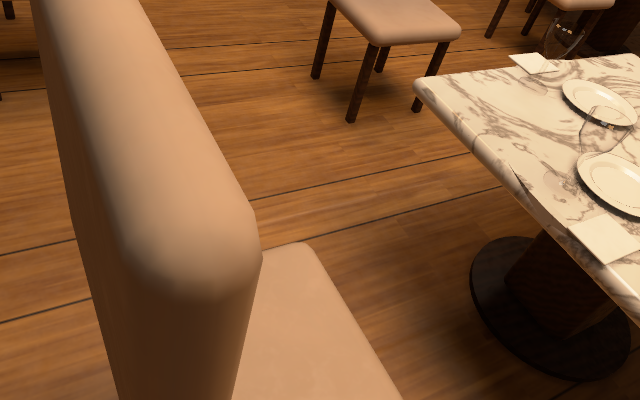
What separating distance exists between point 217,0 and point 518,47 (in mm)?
2197

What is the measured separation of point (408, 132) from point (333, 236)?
0.91 m

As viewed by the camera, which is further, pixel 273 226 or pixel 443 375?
pixel 273 226

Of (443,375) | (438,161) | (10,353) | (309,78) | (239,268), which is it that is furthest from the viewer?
(309,78)

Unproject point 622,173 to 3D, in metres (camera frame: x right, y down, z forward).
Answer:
(0.860, -0.075, 1.440)

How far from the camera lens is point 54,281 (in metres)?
1.66

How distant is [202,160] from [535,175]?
121.5 centimetres

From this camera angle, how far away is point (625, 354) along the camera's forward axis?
1921 millimetres

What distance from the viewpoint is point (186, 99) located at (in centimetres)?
37.8

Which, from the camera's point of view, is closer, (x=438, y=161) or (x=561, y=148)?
(x=561, y=148)

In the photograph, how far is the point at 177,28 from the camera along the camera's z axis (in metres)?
2.91

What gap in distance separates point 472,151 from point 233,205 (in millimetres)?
1235

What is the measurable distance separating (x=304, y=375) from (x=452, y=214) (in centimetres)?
144.7

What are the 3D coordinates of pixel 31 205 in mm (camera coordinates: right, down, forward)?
(-1049, 20, 1842)

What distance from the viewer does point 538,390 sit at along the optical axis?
1766mm

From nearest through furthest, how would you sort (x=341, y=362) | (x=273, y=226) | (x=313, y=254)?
(x=341, y=362) → (x=313, y=254) → (x=273, y=226)

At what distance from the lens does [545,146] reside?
1.46 m

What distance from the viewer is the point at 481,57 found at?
3507 mm

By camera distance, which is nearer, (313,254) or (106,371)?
(313,254)

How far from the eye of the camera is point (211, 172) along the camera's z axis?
31.7cm

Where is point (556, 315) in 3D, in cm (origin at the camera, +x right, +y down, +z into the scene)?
(85.4, 41.7, 183.0)

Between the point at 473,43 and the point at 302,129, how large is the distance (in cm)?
181.7

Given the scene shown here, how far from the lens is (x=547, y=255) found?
181.1 centimetres
